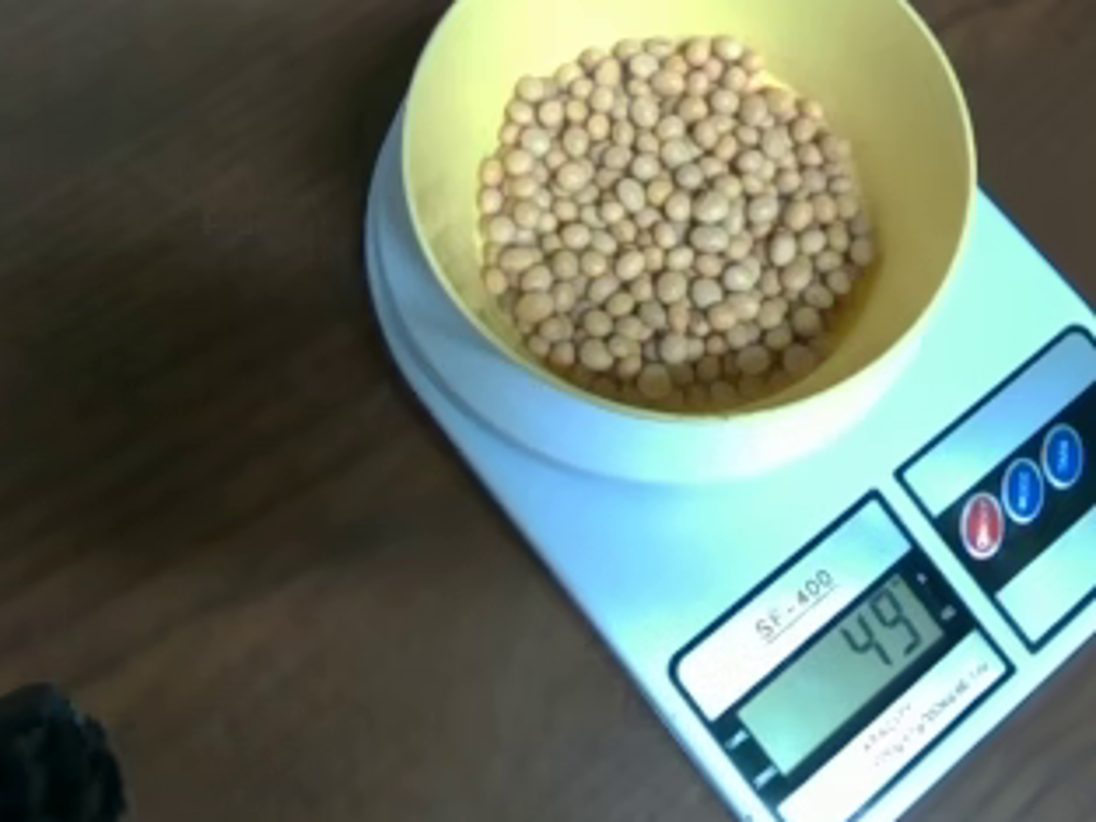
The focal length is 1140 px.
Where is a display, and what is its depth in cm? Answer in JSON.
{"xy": [887, 631], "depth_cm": 27.1}
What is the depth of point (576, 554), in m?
0.266
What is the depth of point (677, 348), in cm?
25.9
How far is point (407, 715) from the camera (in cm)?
27.2
